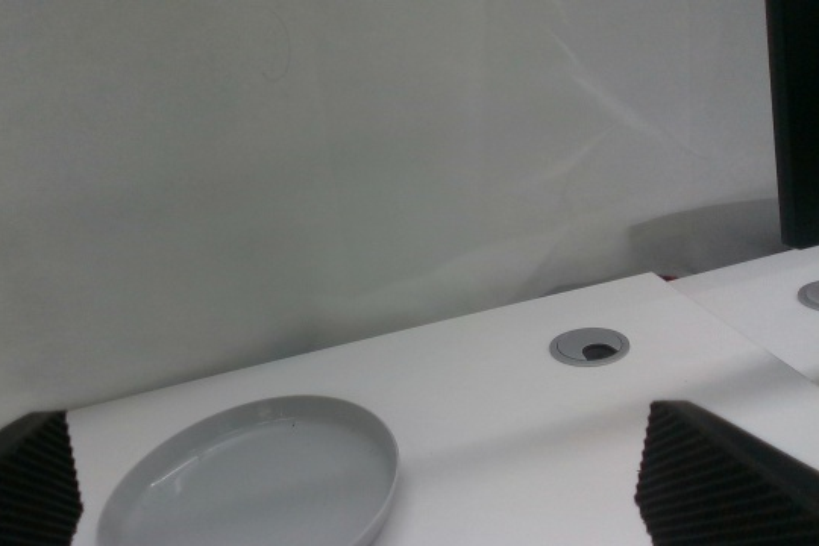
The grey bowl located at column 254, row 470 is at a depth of 0.461 m.
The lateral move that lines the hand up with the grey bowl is 0.062 m left.
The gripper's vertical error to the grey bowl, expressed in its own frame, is 0.214 m down.
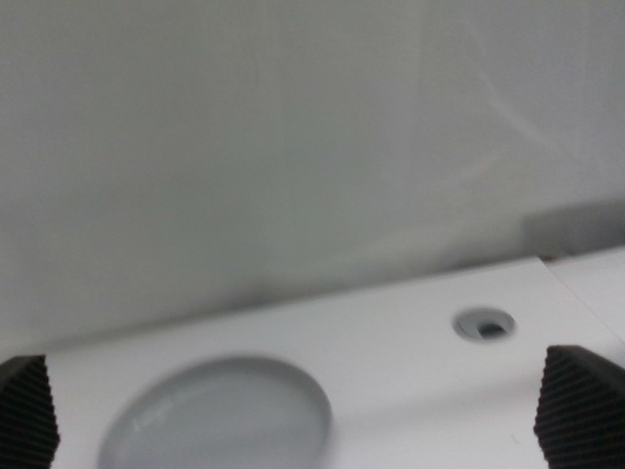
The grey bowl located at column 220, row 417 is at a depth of 0.493 m.
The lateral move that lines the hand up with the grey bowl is 0.056 m left.
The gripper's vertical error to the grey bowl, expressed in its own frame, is 0.244 m down.
